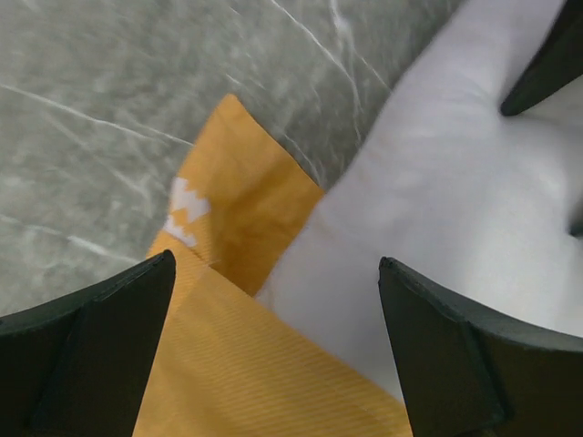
Question: What's the approach distance from the fingertips to the white pillow at (456, 190)? Measure in centimetres.
Answer: Approximately 4.4 cm.

Question: left/right distance from the fingertips to the white pillow at (456, 190)
Measure in centimetres.
Answer: It's 8.8 cm to the right.

